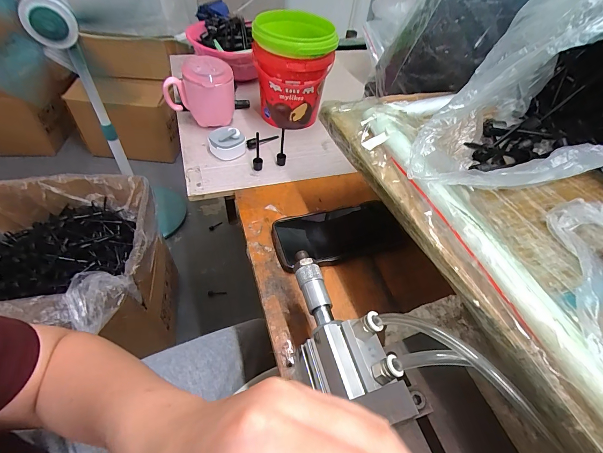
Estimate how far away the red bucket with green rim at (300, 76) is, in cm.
54.5
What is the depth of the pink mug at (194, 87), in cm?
52.5
